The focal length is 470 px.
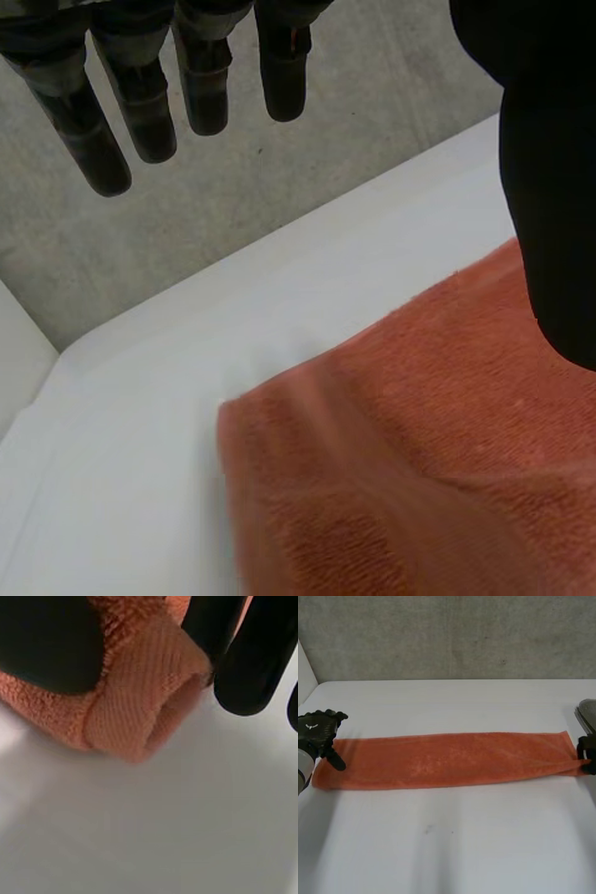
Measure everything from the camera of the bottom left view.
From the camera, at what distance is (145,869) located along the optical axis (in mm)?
123

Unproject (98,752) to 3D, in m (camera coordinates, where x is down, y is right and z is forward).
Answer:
(0.002, -0.016, 0.148)

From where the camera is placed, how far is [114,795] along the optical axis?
13.8 centimetres

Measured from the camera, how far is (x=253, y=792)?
0.521 ft

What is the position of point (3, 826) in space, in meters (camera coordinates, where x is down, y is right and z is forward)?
(0.020, -0.036, 0.119)

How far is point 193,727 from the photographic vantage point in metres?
0.173

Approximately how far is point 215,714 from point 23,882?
0.335 feet

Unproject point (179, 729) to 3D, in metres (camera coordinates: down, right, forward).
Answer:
(-0.005, 0.011, 0.169)

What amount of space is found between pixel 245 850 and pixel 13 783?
0.070m

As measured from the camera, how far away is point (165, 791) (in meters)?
0.146

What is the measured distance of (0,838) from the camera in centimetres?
11.7

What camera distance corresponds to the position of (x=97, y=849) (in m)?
0.123

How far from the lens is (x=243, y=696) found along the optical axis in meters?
0.122

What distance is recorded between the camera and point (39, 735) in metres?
0.145
